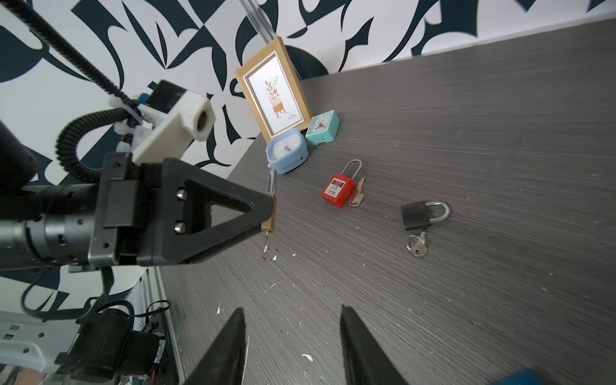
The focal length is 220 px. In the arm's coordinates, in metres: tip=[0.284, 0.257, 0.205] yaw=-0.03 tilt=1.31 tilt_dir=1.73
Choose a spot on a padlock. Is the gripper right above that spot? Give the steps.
Padlock: pixel (341, 186)
Going straight down, the gripper lands at: (407, 372)
Error right in the image ≈ -0.016 m
Error up in the image ≈ 0.227 m
Image right, in the arm's axes = (cos(yaw), sin(yaw)) = (cos(-0.03), sin(-0.03)) = (1.000, -0.030)
Image up, in the arm's axes = (-sin(yaw), cos(yaw)) = (0.030, 1.000)
Move = error right · image right + error up · image up = -0.016 · (1.000, -0.030) + 0.227 · (0.030, 1.000) = (-0.009, 0.227) m
Goal = tip + move = (0.284, 0.257) + (-0.009, 0.227) = (0.275, 0.484) m
Length of the move = √((-0.009)² + 0.227²) = 0.227 m
Lined up (within 0.02 m)? 0.227 ≥ 0.02, so no
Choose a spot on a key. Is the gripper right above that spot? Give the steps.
Key: pixel (356, 198)
Going straight down, the gripper lands at: (407, 372)
Error right in the image ≈ -0.001 m
Error up in the image ≈ 0.208 m
Image right, in the arm's axes = (cos(yaw), sin(yaw)) = (cos(-0.03), sin(-0.03)) = (1.000, -0.030)
Image up, in the arm's axes = (-sin(yaw), cos(yaw)) = (0.030, 1.000)
Move = error right · image right + error up · image up = -0.001 · (1.000, -0.030) + 0.208 · (0.030, 1.000) = (0.005, 0.208) m
Goal = tip + move = (0.284, 0.257) + (0.005, 0.208) = (0.289, 0.465) m
Length of the move = √(0.005² + 0.208²) = 0.208 m
Lined up (within 0.02 m)? 0.208 ≥ 0.02, so no
